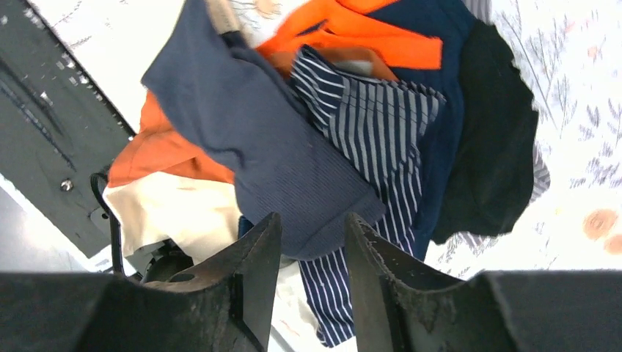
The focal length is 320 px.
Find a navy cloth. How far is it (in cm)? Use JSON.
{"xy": [218, 88], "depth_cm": 21.1}
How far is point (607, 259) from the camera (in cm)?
35.0
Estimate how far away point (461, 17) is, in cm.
21.6
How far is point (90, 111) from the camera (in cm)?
26.6
